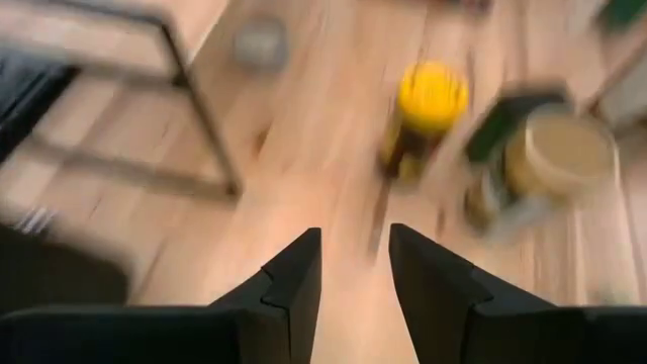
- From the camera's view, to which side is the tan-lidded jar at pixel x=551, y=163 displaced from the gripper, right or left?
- Right
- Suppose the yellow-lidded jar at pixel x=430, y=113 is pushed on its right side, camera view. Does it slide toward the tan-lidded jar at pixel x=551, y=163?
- No
